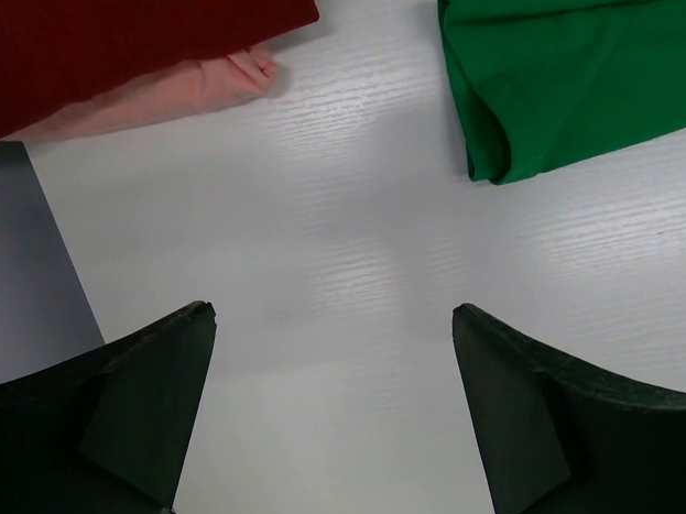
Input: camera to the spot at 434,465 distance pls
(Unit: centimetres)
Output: 30.2 cm.
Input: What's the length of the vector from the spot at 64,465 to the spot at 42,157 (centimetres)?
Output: 25.6 cm.
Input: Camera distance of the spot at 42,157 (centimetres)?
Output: 26.6 cm.
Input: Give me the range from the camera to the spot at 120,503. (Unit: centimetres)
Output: 9.0 cm.
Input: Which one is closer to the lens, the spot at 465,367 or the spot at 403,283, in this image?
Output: The spot at 465,367.
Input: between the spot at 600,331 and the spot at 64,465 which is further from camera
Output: The spot at 600,331.
